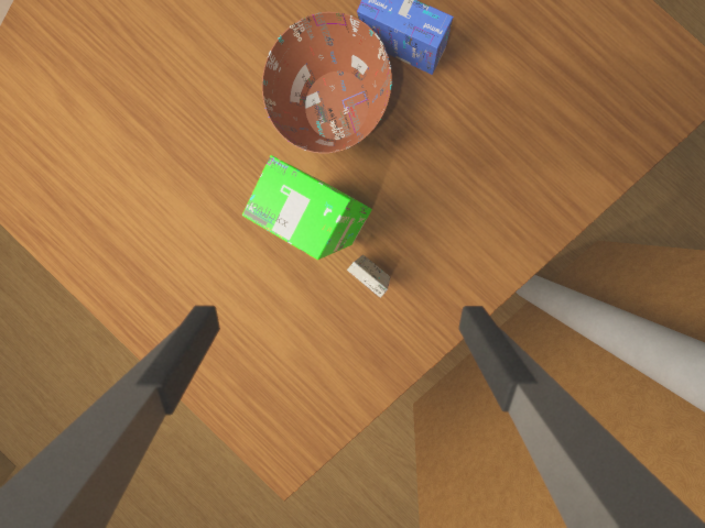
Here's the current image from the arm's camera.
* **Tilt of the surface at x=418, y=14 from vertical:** 90 deg
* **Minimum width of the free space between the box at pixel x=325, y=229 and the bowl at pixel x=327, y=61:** 27 millimetres
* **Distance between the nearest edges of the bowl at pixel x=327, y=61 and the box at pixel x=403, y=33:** 11 millimetres
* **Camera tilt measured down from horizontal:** 78 deg
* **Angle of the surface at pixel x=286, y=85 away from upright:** 26 deg
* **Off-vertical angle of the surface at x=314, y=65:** 29 deg
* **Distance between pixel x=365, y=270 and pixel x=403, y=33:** 277 millimetres
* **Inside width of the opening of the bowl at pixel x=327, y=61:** 155 millimetres
